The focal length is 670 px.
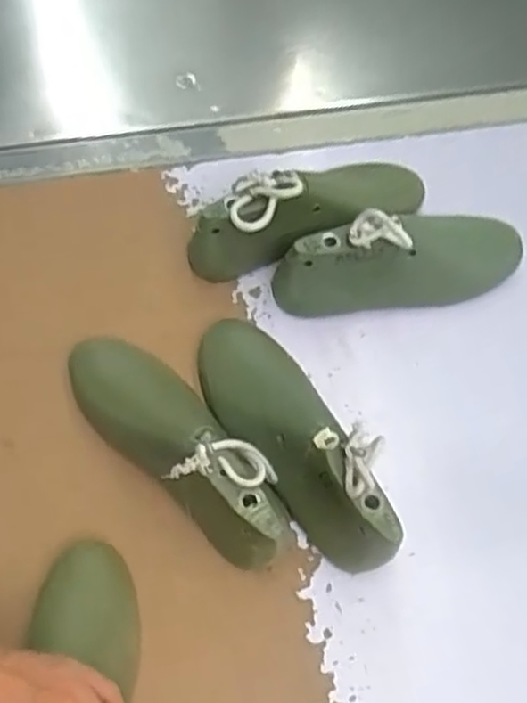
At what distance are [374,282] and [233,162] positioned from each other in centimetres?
19.2

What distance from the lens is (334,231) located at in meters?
0.57

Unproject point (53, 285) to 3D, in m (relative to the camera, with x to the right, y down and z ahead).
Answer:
(-0.192, -0.059, 0.613)

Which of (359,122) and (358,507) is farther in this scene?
(359,122)

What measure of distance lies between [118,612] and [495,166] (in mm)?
538

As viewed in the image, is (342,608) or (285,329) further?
(285,329)

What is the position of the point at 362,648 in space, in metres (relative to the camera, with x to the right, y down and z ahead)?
(0.075, 0.224, 0.494)

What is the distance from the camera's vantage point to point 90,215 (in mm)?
637

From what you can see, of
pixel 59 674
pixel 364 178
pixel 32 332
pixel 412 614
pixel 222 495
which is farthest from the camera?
pixel 364 178

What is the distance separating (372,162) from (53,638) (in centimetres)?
51.0

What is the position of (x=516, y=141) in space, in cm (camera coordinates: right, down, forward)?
(23.8, -19.5, 71.7)

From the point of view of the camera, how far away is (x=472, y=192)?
2.254ft

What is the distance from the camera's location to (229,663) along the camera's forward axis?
48.1 centimetres

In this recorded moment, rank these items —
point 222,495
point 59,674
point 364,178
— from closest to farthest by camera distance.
point 59,674 < point 222,495 < point 364,178

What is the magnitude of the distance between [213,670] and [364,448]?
201 mm

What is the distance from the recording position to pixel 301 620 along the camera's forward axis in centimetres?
49.6

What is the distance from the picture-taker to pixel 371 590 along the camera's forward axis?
0.52 meters

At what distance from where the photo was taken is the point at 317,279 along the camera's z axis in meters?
0.59

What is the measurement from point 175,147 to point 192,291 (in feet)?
0.53

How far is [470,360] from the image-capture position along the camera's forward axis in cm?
62.7

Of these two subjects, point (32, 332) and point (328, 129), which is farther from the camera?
point (328, 129)

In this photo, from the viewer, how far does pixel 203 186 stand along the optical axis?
67.1 cm

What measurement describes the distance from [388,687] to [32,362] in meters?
0.40
